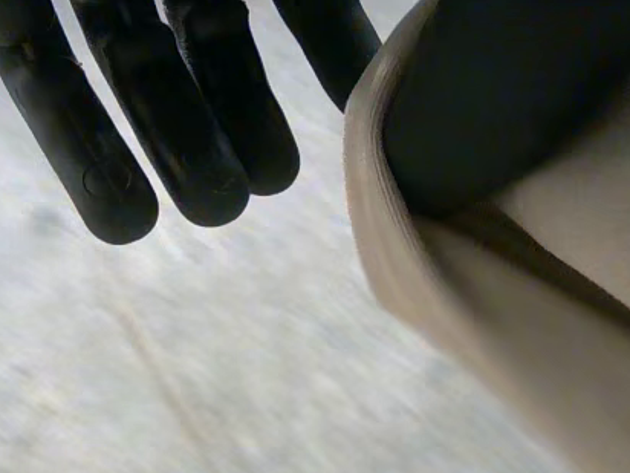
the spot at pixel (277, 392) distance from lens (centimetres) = 75.2
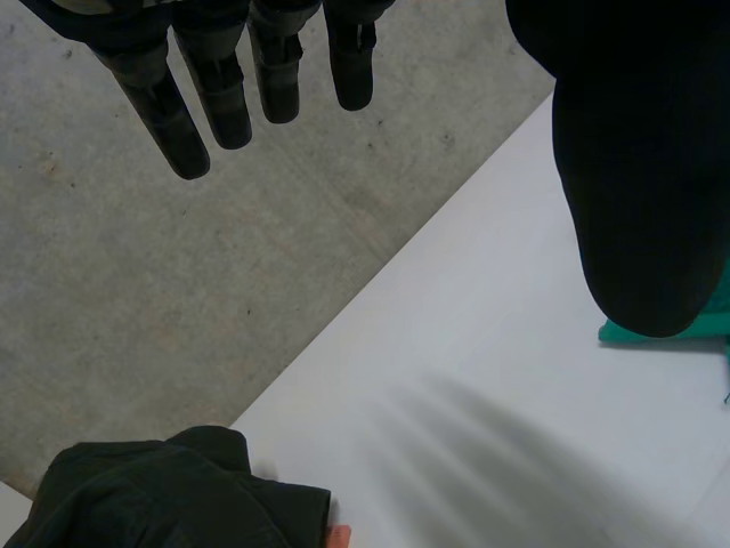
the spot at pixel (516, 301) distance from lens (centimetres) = 38.1
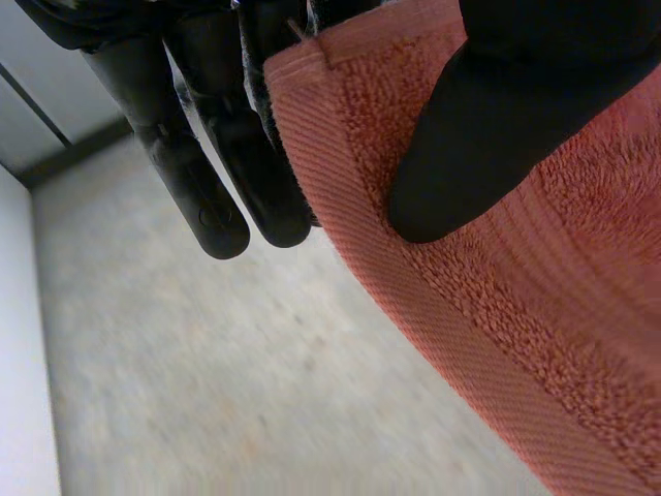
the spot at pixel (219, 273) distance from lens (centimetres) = 79.5
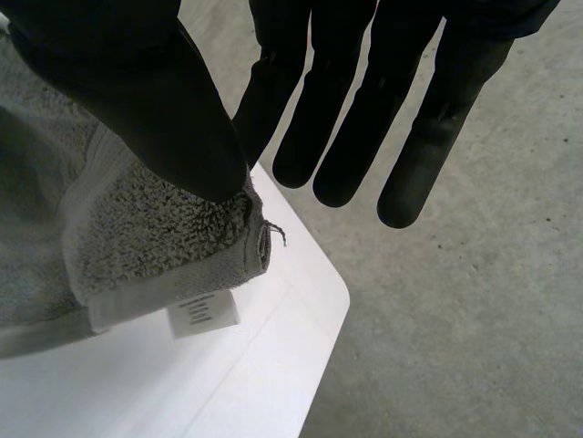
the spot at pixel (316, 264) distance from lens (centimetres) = 72.3
